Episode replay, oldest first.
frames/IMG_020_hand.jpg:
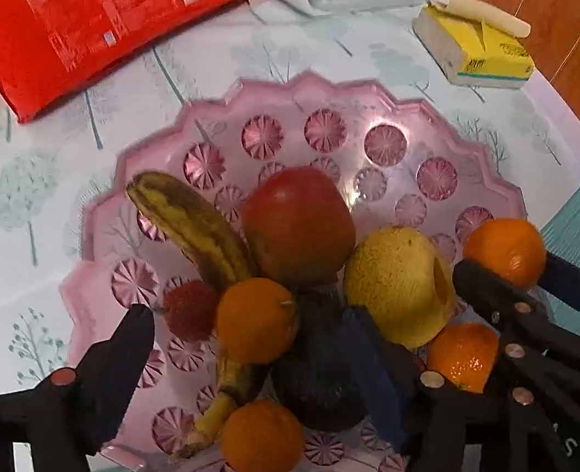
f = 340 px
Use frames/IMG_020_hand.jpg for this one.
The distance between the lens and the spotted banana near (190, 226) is 16.8 centimetres.
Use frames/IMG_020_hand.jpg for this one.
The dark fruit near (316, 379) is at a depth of 15.1 centimetres.
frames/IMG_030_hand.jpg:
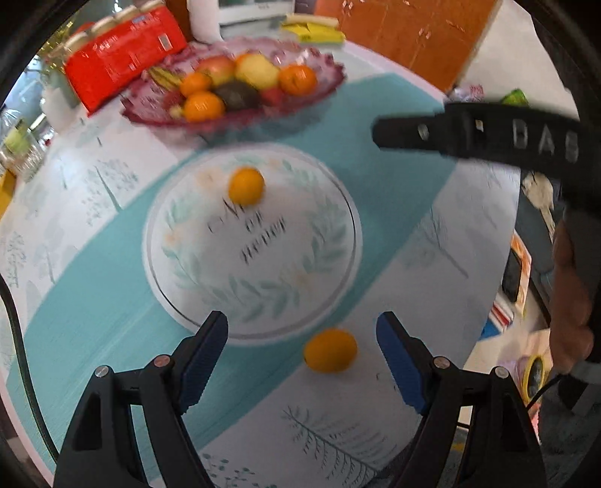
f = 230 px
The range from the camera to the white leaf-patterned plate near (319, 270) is 19.0 centimetres.
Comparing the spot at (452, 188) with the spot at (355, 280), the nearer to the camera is the spot at (355, 280).
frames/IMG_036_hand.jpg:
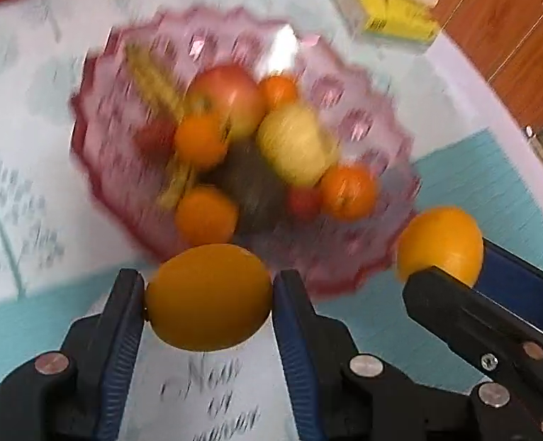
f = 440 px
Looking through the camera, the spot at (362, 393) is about 7.7 centimetres away.
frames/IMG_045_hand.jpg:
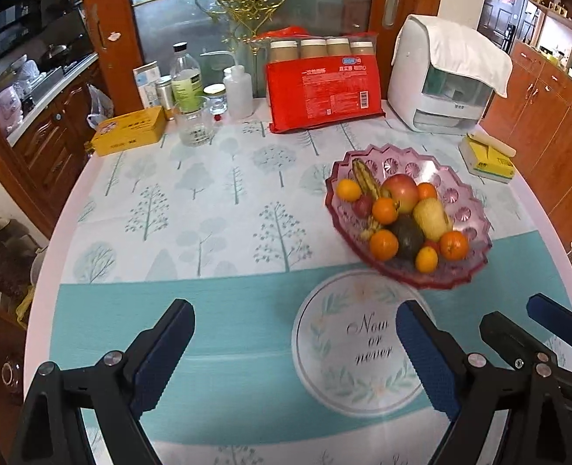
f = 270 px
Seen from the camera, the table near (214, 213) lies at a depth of 43.4 centimetres.
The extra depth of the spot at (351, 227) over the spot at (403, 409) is 11.2 centimetres.
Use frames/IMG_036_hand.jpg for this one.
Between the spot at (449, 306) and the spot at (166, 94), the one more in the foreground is the spot at (449, 306).
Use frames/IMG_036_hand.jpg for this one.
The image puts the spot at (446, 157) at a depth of 48.8 centimetres.
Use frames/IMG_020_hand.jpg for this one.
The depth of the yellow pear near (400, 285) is 15.7 centimetres.
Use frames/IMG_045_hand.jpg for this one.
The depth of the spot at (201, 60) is 53.0 centimetres.
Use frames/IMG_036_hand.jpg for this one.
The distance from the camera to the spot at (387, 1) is 51.4 centimetres.
